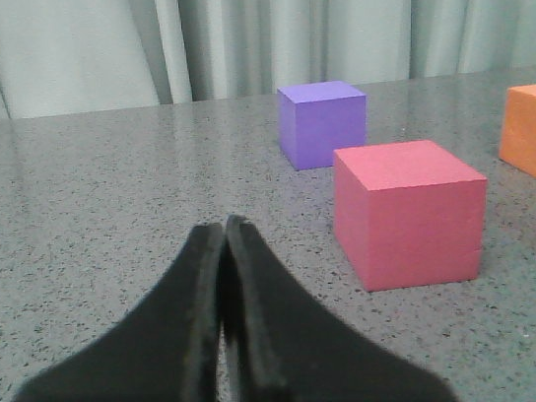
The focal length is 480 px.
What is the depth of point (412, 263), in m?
0.251
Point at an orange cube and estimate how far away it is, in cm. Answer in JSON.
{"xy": [518, 145], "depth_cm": 37.6}
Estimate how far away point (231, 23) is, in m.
0.637
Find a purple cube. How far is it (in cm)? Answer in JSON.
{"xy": [321, 115], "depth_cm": 39.6}
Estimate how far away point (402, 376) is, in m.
0.060
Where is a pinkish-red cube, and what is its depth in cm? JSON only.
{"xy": [409, 199], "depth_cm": 23.8}
